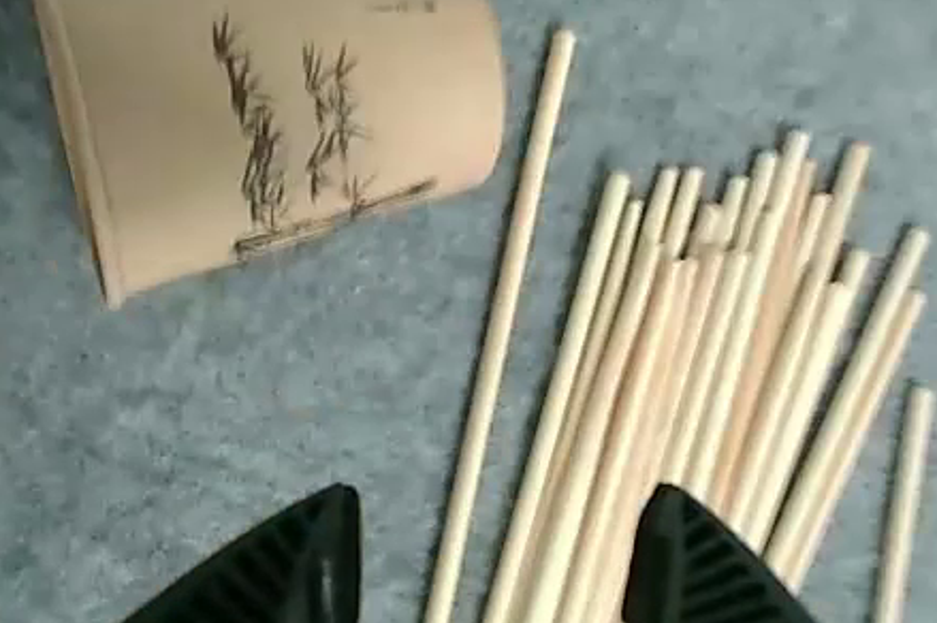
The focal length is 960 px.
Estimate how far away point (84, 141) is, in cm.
16.7
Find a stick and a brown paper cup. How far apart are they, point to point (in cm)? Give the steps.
Stick: at (562, 45), depth ≈ 25.3 cm
Brown paper cup: at (255, 103), depth ≈ 17.9 cm
Gap in the image plane ≈ 7.5 cm
Depth gap = 25.3 − 17.9 = 7.4 cm
Distance = √(gap in the image plane² + depth gap²) = √(7.5² + 7.4²) = 10.5 cm
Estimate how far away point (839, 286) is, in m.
0.26
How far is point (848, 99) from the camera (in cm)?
27.5
